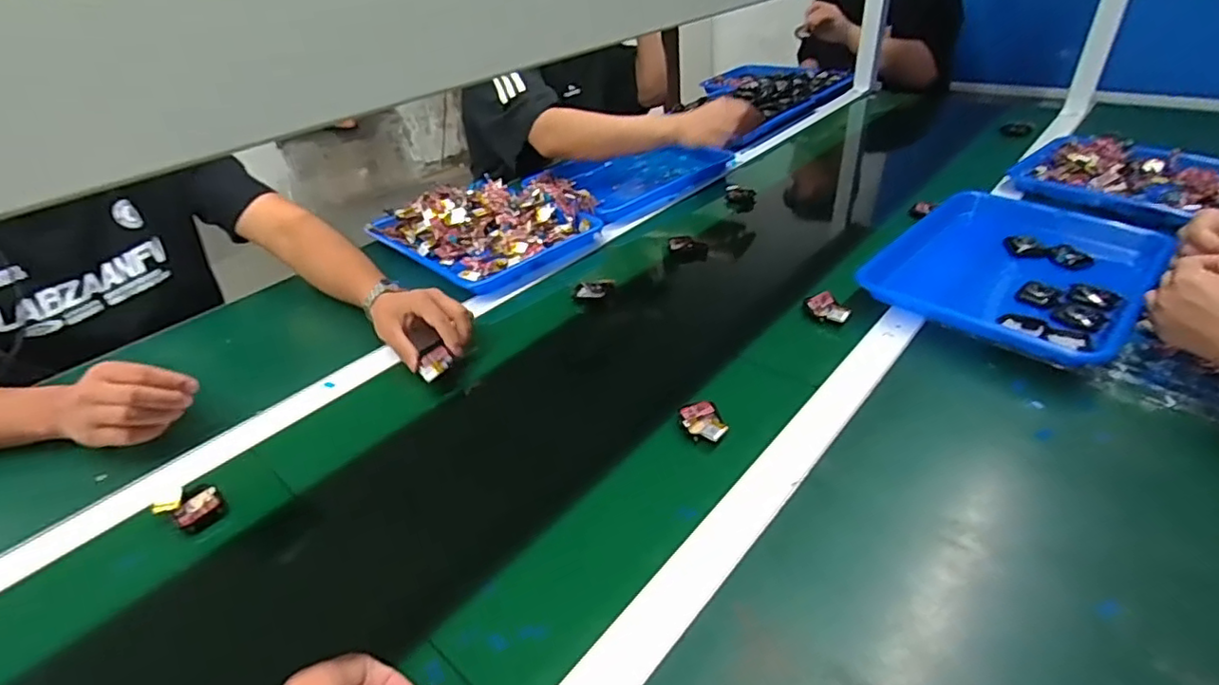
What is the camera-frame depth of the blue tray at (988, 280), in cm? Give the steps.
Edges: (876, 254), (1130, 337)
True span parallel to the image plane ≈ 31.8 cm
Span in pixels = √((1130 − 876)² + (337 − 254)²) = 267 px
Focal length ≈ 600 px
Depth = focal length × true span / span in pixels = 600 × 31.8 / 267 = 71.5 cm
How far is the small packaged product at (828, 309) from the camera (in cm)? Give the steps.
Edges: (812, 296), (844, 323)
True span parallel to the image plane ≈ 5.0 cm
Span in pixels = √((844 − 812)² + (323 − 296)²) = 42 px
Depth = focal length × true span / span in pixels = 600 × 5.0 / 42 = 71.4 cm
